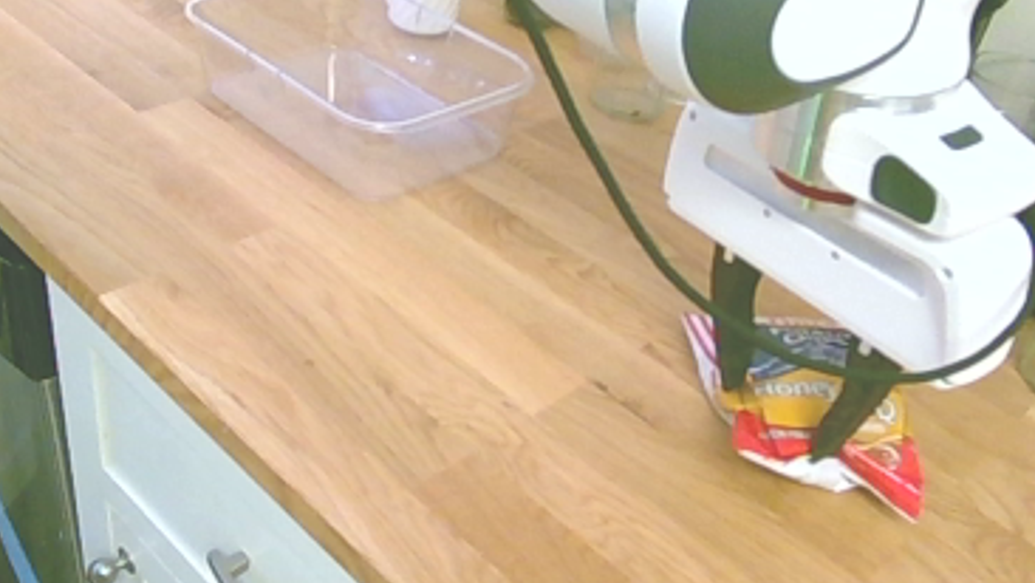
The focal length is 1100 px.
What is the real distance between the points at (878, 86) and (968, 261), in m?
0.081
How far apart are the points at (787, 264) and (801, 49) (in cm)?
17.9
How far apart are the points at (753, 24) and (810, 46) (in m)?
0.027
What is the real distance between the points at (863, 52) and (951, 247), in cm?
10.2
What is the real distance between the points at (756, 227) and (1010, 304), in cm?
12.8
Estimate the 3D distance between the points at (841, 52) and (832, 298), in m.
0.164
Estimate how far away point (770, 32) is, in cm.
38.2
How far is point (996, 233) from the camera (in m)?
0.461
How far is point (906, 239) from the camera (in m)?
0.469
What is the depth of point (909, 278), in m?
0.489
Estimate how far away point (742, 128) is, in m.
0.549
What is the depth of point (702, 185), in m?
0.588
